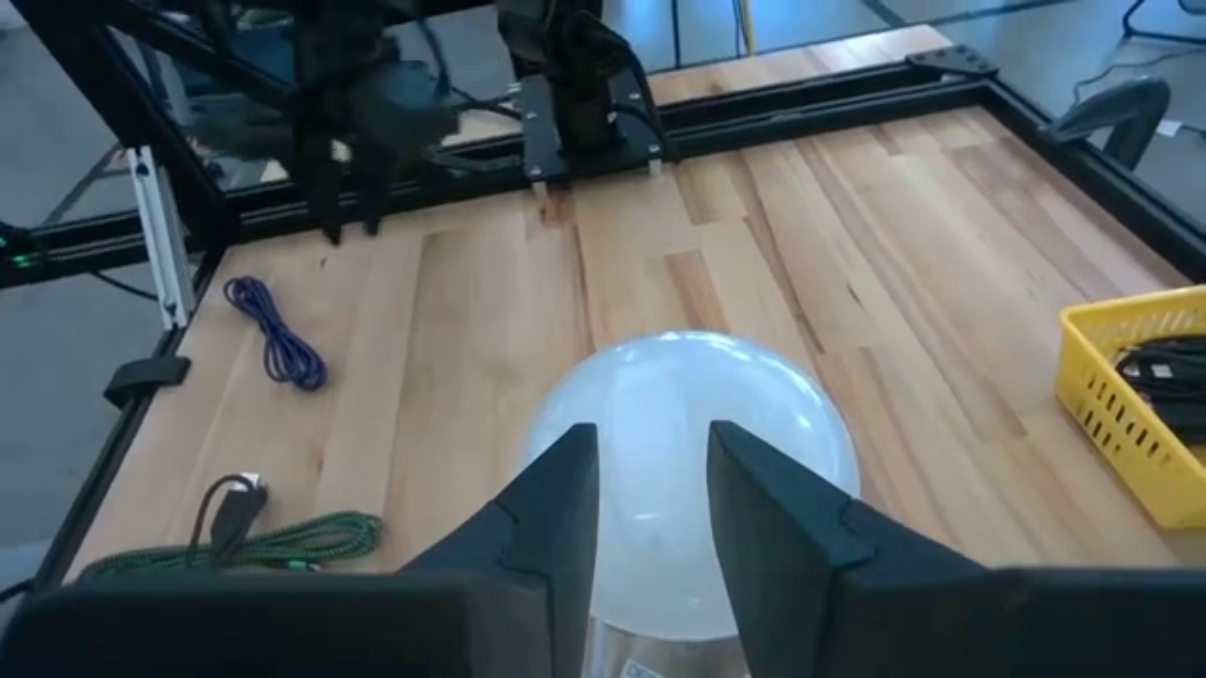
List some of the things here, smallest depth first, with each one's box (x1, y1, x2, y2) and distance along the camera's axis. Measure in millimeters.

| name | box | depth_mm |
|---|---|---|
| white plate | [524, 331, 859, 640] | 175 |
| yellow plastic basket | [1055, 286, 1206, 529] | 273 |
| black cable bundle | [1116, 335, 1206, 444] | 306 |
| green rope | [81, 512, 383, 578] | 344 |
| dark blue rope | [224, 277, 328, 392] | 441 |

